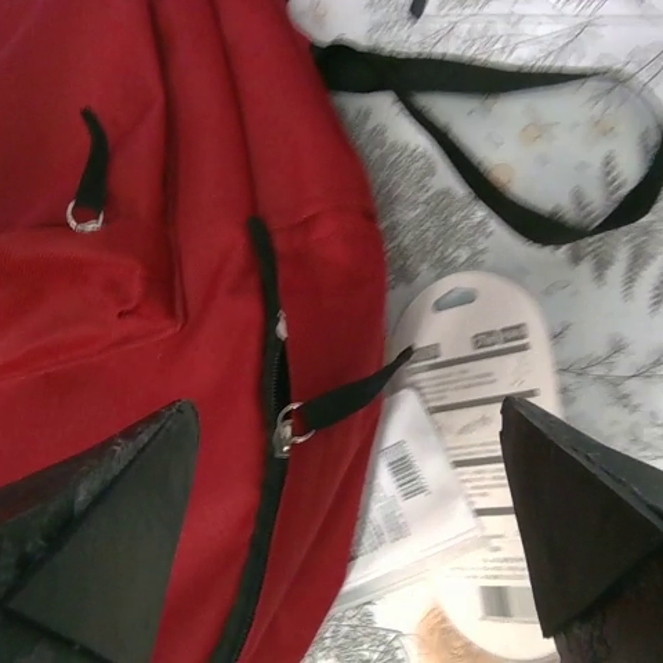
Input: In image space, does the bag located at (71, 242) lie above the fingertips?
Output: Yes.
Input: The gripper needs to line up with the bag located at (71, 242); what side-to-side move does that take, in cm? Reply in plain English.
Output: The side offset from the fingertips to the bag located at (71, 242) works out to 10 cm to the left.
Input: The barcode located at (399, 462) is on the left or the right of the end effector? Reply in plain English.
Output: For alignment with the barcode located at (399, 462), the direction of travel is right.
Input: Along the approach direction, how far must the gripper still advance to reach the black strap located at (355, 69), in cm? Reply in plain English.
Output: The remaining forward travel before the fingers are even with the black strap located at (355, 69) is 23 cm.
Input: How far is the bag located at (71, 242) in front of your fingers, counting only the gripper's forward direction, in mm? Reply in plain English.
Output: Only counting the approach direction, the bag located at (71, 242) is forward of the fingertip plane by 87 mm.
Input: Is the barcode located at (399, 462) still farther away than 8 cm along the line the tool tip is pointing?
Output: No
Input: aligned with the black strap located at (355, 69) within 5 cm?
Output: Yes
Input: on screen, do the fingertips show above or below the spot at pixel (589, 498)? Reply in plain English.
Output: In the image, the fingertips are above the spot at pixel (589, 498).
